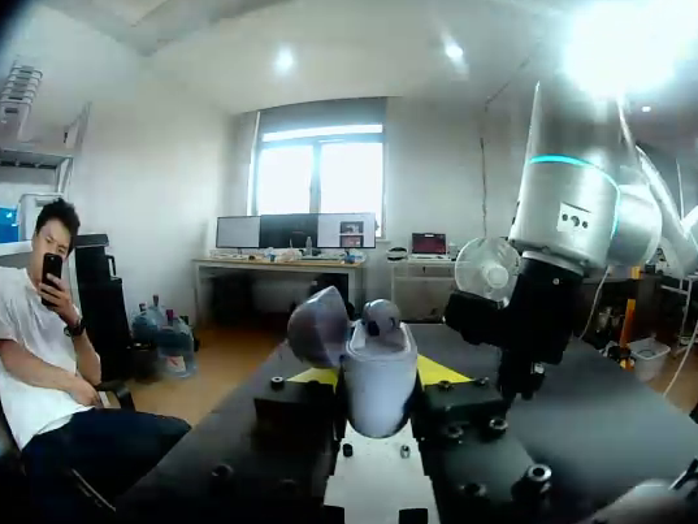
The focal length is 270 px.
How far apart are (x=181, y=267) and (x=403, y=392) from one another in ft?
9.338

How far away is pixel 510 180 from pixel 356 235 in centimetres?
175.7

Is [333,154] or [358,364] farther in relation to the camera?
[333,154]

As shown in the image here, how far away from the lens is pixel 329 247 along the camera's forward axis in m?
2.608

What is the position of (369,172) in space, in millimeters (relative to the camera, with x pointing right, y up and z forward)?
(216, 980, 2878)

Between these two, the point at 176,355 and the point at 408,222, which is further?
the point at 408,222

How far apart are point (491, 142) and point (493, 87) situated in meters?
0.627

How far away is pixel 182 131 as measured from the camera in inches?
85.19

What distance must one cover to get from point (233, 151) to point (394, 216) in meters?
2.170

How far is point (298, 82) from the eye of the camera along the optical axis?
7.648 ft

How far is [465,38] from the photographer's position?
1.490 m

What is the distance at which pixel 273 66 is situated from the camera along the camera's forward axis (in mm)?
2007

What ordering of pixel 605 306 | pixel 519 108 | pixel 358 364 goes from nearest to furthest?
1. pixel 358 364
2. pixel 605 306
3. pixel 519 108

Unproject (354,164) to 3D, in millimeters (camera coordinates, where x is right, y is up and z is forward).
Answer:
(44, 1080, 2909)

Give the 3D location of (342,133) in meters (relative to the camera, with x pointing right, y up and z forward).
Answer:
(-0.099, 1.463, 2.885)

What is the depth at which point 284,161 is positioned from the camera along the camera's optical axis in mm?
3064

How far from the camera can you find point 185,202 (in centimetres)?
237.5

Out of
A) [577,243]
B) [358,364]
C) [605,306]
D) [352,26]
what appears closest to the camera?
[358,364]

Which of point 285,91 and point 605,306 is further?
point 285,91

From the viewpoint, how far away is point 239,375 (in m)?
1.702

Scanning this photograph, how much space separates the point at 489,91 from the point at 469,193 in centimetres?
118.7

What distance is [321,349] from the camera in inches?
4.03

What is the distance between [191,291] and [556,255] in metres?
2.982
